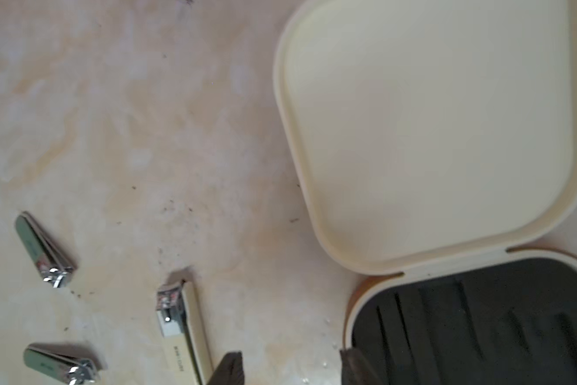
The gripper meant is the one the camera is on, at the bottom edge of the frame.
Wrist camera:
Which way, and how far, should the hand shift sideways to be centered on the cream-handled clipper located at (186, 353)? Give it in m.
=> Maybe 0.056 m to the left.
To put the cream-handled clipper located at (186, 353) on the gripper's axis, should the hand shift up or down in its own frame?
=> Go down.
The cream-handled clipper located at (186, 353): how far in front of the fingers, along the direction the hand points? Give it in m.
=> Estimated 0.048 m.
